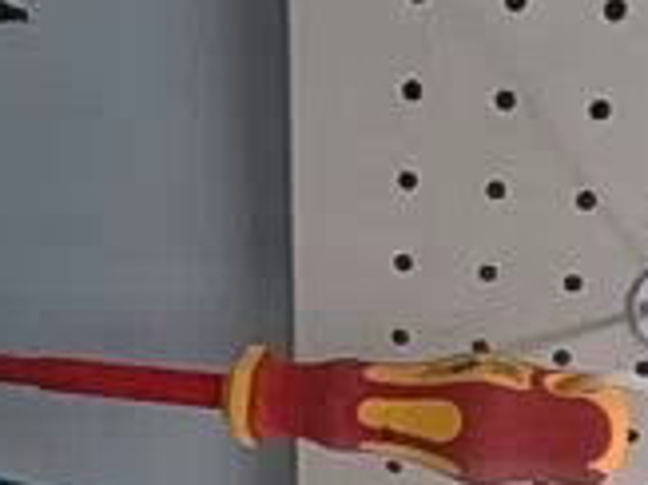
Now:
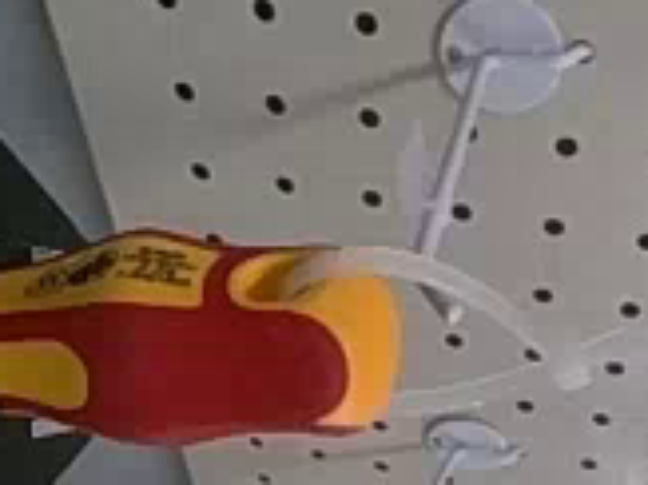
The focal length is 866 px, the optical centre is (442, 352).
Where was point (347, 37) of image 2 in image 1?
[555, 294]
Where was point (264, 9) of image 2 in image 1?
[488, 272]
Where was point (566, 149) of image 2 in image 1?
out of view
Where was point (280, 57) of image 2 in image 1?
[493, 309]
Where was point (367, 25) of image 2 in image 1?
[574, 284]
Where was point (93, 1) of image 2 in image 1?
[338, 266]
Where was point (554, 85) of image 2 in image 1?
out of view
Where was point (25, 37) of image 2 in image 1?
[234, 294]
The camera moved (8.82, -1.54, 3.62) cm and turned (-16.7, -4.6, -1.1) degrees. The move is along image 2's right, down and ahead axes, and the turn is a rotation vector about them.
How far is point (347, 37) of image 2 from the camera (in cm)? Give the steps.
Same point in image 1: (555, 294)
Lens distortion: small
Corrected for the turn = (555, 294) rotated by (16.7, 4.6, 1.1) degrees = (641, 28)
Parallax in x = 641 - 347 = 294 px
Pixels from centre = 641 - 442 = 199 px
Depth = (focal length × move right - pixels from centre × move ahead) / parallax = (866 × 8.82 - 199 × 3.62) / 294 = (7638.12 - 720.38) / 294 = 6917.74 / 294 = 23.5 cm
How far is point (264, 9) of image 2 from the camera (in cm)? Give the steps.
Same point in image 1: (488, 272)
Lens distortion: small
Corrected for the turn = (488, 272) rotated by (16.7, 4.6, 1.1) degrees = (569, 2)
Parallax in x = 569 - 264 = 305 px
Pixels from centre = 569 - 442 = 127 px
Depth = (focal length × move right - pixels from centre × move ahead) / parallax = (866 × 8.82 - 127 × 3.62) / 305 = (7638.12 - 459.74) / 305 = 7178.38 / 305 = 23.5 cm
